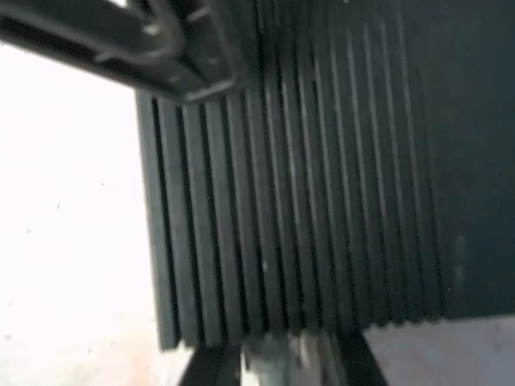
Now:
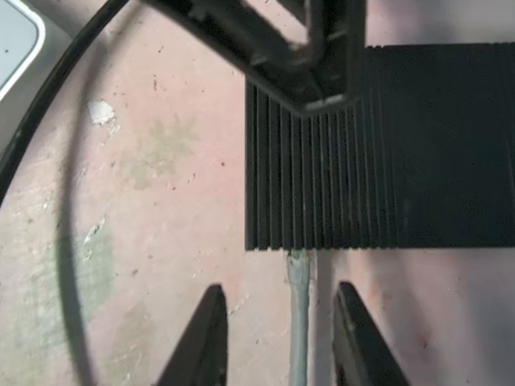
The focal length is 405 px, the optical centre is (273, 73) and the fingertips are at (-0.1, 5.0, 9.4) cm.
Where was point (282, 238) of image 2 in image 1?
[227, 319]
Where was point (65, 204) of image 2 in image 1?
out of view
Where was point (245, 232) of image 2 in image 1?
[157, 312]
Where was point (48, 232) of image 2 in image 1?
out of view
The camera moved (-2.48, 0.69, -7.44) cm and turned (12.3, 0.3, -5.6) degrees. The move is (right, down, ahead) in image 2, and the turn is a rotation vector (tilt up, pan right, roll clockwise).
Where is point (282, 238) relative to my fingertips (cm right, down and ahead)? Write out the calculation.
Same point in image 1: (227, 319)
Lens distortion: small
Corrected for the turn = (227, 319) rotated by (-12.3, -0.3, 5.6) degrees = (184, 451)
Disparity in y = 451 − 238 = 213 px
Pixels from centre = 451 − 73 = 378 px
Depth = (focal length × move down − pixels from centre × move ahead) / disparity = (405 × 0.69 − 378 × (-7.44)) / 213 = (279.45 − (-2812.32)) / 213 = 3091.77 / 213 = 14.5 cm
Right of the camera ≈ 0.3 cm
Down from the camera ≈ 5.5 cm
From the fingertips = (right, down, depth) − fingertips = (0.3, 5.5, 14.5) − (-0.1, 5.0, 9.4) = (0.4, 0.5, 5.1) cm
Between the fingers? no
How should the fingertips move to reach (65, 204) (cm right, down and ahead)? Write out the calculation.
Same point in image 1: out of view, so can't triangulate
Estimated depth ≈ 16.6 cm
Right of the camera ≈ -8.6 cm
Down from the camera ≈ 5.0 cm
From the fingertips = (right, down, depth) − fingertips = (-8.6, 5.0, 16.6) − (-0.1, 5.0, 9.4) = (-8.5, 0.0, 7.2) cm
Between the fingers? no
